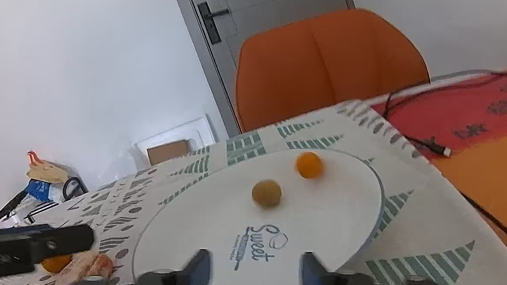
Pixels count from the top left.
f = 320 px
Determine whether the brownish-yellow fruit at (267, 190) is narrower than 1cm. (yes/no)
No
What's the distance between the brownish-yellow fruit at (267, 190) and the white plate at (327, 216)? Answer in cm. Number only.
6.7
Is the white plate nearer the camera than the brownish-yellow fruit at (267, 190), or is it the reverse?
white plate
